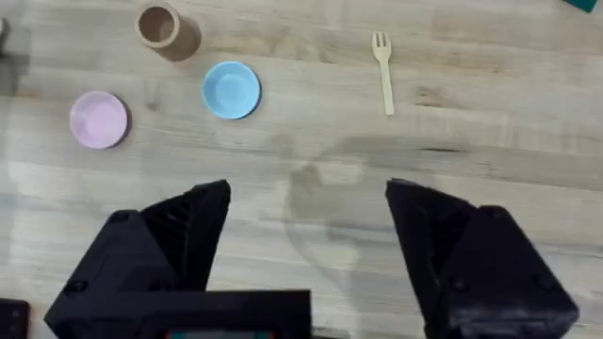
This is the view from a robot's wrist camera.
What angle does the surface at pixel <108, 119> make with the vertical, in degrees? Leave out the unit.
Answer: 88
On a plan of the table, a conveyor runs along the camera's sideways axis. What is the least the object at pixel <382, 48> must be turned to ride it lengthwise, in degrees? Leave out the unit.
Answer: 88
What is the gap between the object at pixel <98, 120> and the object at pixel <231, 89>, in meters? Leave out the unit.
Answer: 0.106
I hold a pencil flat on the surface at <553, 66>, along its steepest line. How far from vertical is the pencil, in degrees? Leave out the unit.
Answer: 90
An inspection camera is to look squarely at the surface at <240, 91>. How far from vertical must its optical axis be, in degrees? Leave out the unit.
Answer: 6
